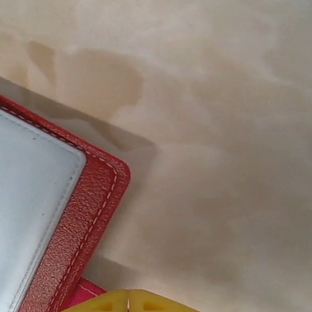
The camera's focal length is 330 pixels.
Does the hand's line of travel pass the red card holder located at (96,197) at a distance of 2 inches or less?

yep

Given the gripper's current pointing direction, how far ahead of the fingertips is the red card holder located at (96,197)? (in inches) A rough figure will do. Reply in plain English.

1 inch ahead.

